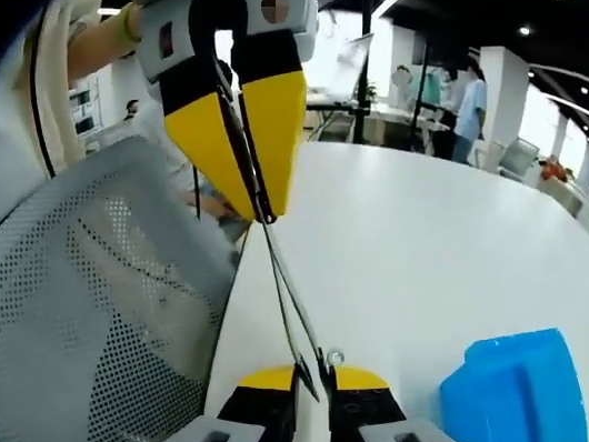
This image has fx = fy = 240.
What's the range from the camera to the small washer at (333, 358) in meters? 0.146 meters.
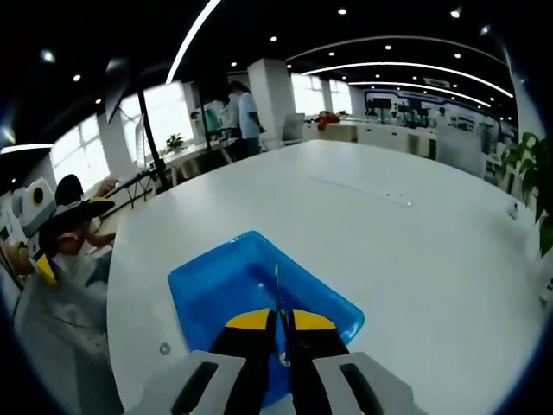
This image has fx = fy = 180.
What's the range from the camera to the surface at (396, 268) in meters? 0.200 meters.
